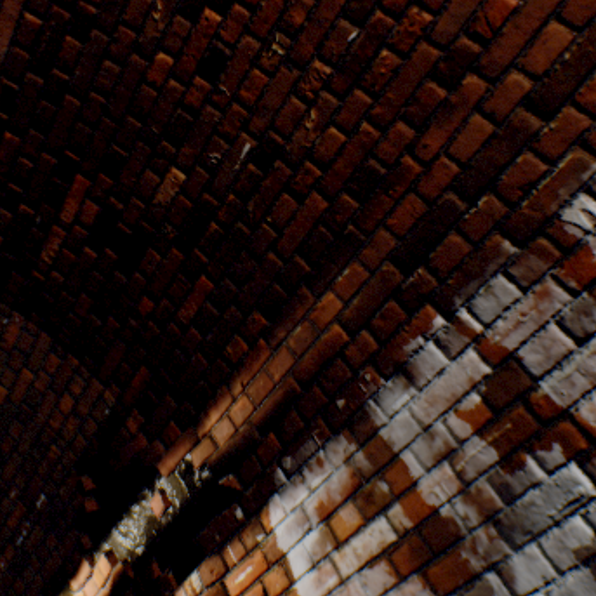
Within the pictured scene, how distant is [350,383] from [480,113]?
1.01 m

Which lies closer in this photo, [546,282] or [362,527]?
[546,282]

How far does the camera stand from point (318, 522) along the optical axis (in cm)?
225

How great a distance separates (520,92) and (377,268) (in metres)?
0.70

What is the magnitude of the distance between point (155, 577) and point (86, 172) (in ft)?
6.40

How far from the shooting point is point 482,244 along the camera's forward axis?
5.77 feet

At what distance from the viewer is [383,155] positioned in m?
1.89

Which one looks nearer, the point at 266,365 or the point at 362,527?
the point at 362,527

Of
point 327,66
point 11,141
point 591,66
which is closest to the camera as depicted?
point 591,66

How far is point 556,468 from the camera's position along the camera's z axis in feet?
5.56

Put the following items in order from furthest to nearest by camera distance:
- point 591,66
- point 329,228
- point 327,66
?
point 329,228, point 327,66, point 591,66

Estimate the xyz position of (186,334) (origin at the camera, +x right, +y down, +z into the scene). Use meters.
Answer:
(-0.51, 0.15, 2.53)

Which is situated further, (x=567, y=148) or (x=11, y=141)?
(x=11, y=141)

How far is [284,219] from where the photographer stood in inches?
84.3

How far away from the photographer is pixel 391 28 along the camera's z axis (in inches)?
69.1

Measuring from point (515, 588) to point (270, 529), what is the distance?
0.95 metres

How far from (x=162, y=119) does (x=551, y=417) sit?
1676 millimetres

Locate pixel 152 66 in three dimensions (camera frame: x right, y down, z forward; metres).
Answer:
(-0.59, -0.93, 2.06)

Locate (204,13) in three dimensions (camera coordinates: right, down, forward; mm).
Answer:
(-351, -1075, 1920)

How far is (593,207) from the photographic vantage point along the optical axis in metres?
1.57

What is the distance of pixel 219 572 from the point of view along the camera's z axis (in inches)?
103

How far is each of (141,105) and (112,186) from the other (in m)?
0.42

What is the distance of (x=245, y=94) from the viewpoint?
202cm
